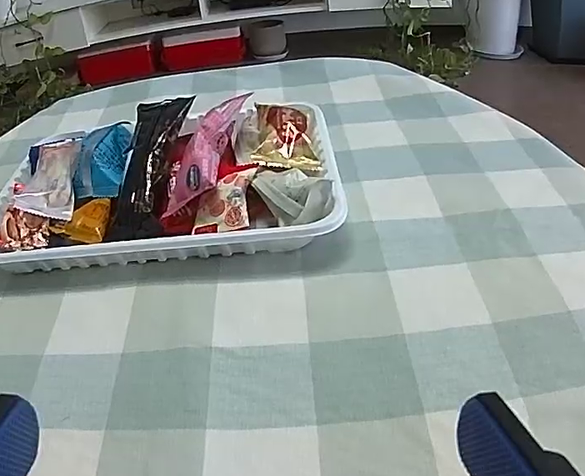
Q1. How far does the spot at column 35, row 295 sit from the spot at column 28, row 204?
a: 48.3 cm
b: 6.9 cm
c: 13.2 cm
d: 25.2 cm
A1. b

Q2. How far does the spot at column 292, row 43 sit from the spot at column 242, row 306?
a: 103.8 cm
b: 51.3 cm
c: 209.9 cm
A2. c

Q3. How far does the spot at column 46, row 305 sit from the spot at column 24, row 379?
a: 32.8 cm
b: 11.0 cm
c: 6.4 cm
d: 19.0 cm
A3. c

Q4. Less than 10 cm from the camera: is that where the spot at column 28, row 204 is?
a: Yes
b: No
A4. b

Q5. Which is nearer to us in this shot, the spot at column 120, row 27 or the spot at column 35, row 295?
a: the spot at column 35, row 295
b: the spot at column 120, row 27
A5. a

